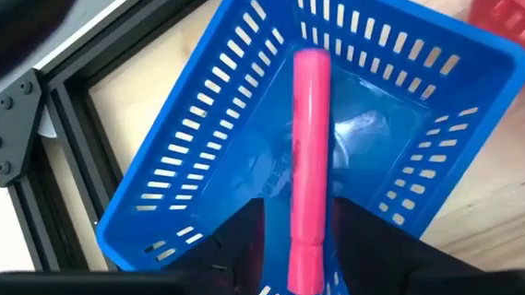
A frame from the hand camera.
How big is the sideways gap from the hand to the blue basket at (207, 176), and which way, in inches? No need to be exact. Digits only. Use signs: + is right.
-2
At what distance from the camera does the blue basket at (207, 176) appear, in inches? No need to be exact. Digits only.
7
